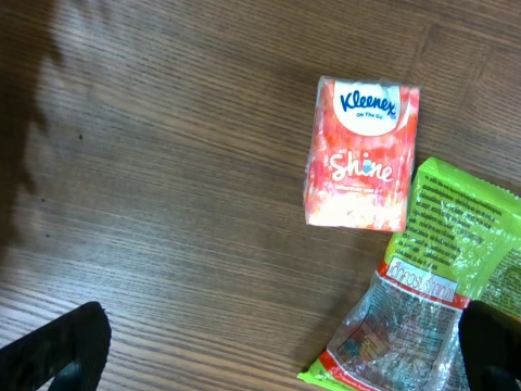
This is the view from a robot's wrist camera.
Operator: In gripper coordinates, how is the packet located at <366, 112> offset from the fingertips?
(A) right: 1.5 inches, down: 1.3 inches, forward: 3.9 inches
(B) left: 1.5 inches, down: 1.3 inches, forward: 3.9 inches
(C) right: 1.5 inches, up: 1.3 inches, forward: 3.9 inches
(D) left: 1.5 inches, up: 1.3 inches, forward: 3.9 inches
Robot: C
